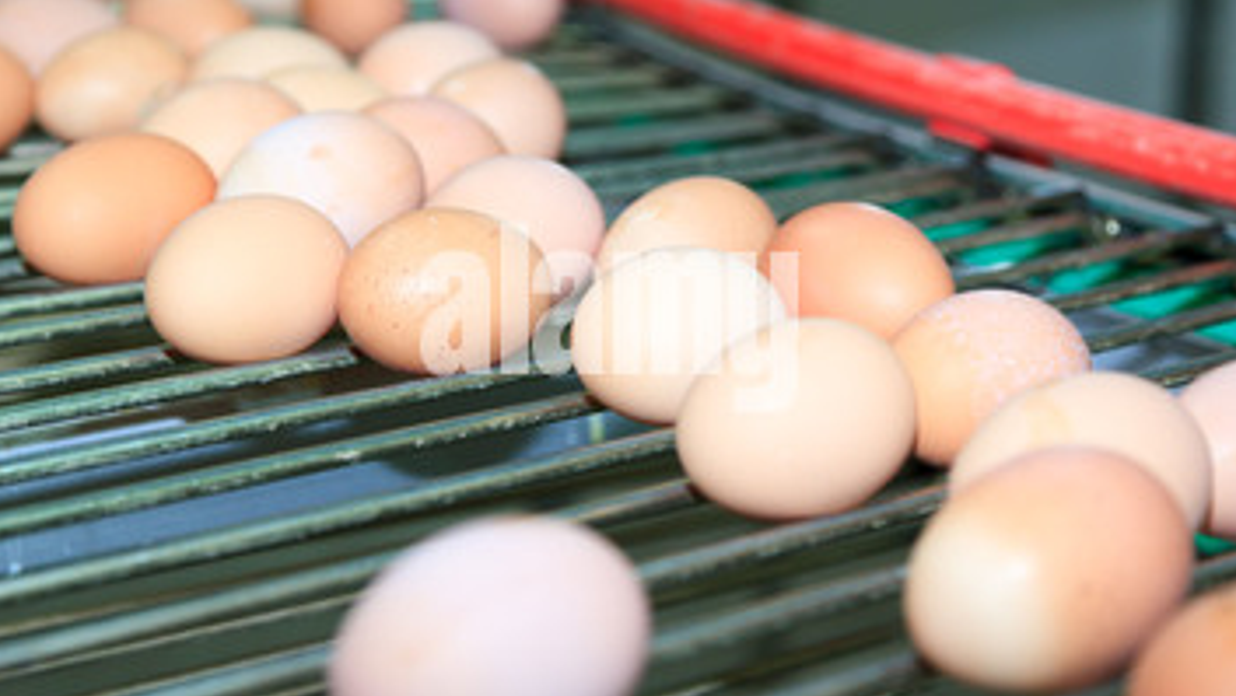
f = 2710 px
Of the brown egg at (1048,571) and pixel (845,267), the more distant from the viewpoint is pixel (845,267).
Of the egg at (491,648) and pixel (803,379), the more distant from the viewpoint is pixel (803,379).
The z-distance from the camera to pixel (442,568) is 46 cm.
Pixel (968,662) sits 47 cm from the camera.
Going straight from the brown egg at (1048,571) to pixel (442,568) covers 10 cm.
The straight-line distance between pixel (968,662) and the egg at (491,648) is 8 cm.
